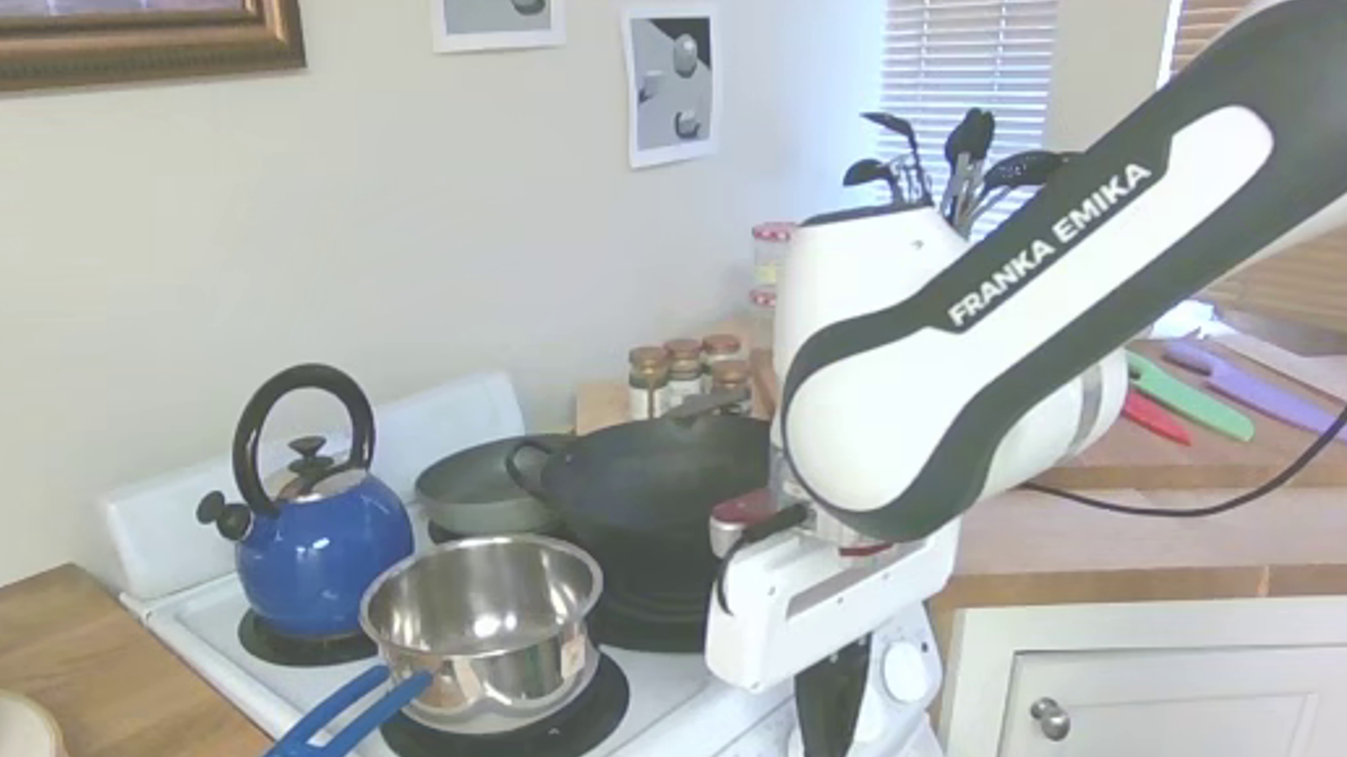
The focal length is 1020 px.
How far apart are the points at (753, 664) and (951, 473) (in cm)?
18.5
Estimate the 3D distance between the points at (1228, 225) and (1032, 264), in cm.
6.0
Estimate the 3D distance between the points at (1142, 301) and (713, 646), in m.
0.292
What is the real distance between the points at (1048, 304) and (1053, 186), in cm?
4.2
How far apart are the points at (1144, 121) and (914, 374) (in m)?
0.115
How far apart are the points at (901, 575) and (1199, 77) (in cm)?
35.5
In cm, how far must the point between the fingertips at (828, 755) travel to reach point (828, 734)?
3.3
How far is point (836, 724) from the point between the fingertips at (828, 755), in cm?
3.6
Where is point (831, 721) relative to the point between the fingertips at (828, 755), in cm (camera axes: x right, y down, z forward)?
-0.7, -2.9, -2.9
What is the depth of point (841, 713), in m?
0.638
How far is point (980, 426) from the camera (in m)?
0.397
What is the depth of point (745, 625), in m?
0.552
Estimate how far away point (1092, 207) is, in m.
0.354
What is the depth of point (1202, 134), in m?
0.329
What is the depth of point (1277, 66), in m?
0.313
